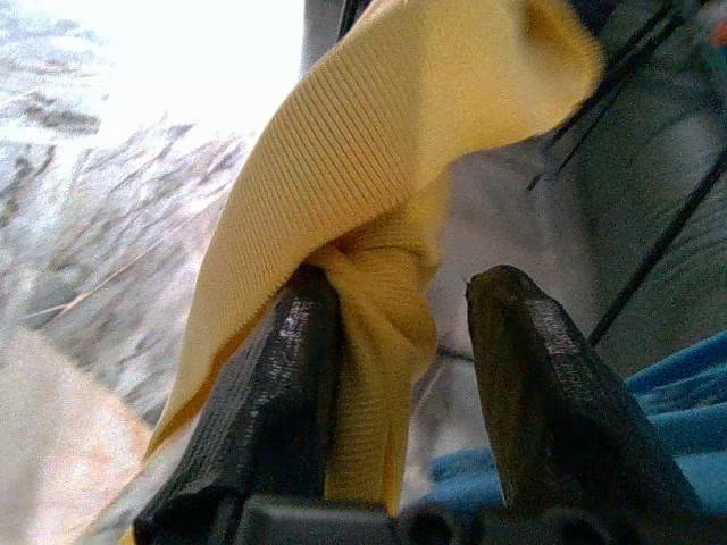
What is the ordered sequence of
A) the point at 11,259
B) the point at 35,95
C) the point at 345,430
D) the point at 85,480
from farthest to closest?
the point at 35,95
the point at 11,259
the point at 85,480
the point at 345,430

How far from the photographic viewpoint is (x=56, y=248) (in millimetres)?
862

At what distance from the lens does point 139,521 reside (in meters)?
0.06

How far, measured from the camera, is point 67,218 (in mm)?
902

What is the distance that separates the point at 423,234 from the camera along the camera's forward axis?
0.09 metres

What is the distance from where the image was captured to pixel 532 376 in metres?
0.07

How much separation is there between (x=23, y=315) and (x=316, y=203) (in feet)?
2.98

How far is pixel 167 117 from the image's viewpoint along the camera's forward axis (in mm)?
1113

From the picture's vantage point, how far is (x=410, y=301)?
9.0 centimetres

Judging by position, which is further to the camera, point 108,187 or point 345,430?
point 108,187

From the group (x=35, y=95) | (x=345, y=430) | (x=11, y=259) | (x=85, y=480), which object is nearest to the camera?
(x=345, y=430)

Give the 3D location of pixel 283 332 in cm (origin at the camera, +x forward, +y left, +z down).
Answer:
(7.1, 1.3, 1.0)

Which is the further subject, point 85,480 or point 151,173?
point 151,173

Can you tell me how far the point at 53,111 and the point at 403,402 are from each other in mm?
1265

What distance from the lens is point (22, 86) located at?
3.543 feet

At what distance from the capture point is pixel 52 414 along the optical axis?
2.300 ft

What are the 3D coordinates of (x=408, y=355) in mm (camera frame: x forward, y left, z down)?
(86, -8, 17)

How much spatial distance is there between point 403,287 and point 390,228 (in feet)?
0.04

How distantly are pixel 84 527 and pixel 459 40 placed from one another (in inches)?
31.07

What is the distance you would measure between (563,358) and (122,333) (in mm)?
861

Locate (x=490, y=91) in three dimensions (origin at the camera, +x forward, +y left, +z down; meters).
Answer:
(0.090, -0.024, -0.034)

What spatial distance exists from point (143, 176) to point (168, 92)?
300 mm
